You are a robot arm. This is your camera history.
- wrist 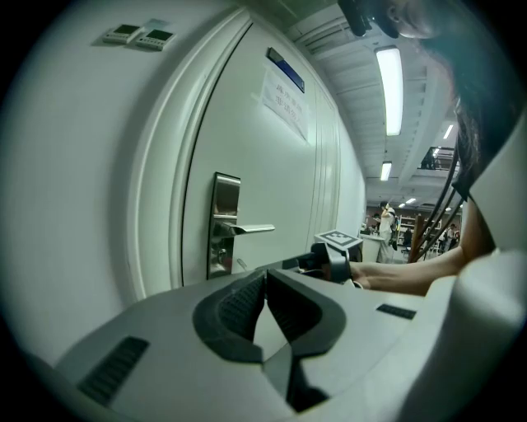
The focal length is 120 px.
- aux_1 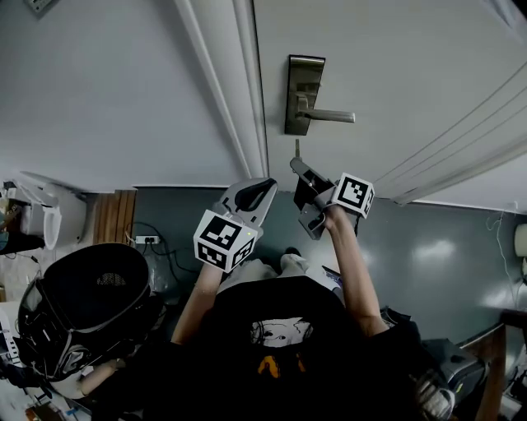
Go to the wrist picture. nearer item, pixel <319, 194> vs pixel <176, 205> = pixel <176, 205>
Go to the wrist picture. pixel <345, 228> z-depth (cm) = 125.6
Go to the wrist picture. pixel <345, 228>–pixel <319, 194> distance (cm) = 91.9
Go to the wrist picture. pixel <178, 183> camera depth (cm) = 21.4
